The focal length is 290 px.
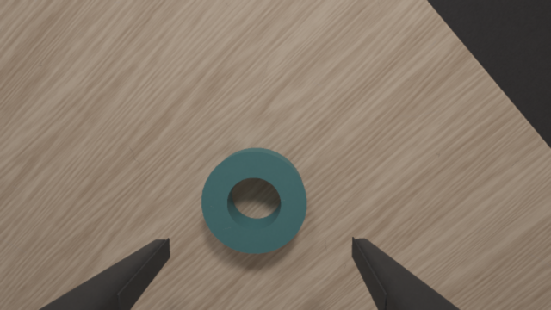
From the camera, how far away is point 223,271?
0.656ft

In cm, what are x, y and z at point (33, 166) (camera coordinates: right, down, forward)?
(-15.9, 0.8, 19.1)

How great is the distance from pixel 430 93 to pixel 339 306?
15.3cm

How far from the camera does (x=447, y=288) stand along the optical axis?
0.199 meters

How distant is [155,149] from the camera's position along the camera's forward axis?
0.188 meters

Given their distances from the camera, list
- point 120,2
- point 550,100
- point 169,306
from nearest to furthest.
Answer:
point 120,2 → point 169,306 → point 550,100

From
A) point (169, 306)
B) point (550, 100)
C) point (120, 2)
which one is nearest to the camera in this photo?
point (120, 2)

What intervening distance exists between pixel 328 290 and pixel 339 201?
0.208 ft

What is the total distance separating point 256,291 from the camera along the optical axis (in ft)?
0.662

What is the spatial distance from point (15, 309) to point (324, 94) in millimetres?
261

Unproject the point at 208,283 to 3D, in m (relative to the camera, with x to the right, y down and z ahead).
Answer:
(-0.046, 0.089, 0.201)

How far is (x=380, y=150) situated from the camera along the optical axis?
186 millimetres

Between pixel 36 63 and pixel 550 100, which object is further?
pixel 550 100

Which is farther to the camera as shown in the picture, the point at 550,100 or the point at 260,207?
the point at 550,100

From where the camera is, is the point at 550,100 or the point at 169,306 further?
the point at 550,100

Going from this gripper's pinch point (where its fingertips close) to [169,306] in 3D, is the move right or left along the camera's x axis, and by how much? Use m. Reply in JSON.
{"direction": "left", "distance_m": 0.068}

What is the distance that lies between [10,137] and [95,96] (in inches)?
2.51

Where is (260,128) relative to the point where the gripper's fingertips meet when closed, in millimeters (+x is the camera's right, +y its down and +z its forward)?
(-3, -58, 53)

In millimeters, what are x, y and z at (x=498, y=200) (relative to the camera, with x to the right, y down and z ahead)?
(145, 29, 189)

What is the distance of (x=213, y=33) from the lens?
0.582 ft

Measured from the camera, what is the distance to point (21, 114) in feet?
0.612

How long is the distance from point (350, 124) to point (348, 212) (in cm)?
5.8

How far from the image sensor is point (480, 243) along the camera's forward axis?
7.63 inches

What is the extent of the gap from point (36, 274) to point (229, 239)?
0.472ft

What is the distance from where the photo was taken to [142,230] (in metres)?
0.197

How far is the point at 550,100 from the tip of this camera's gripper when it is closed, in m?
1.359
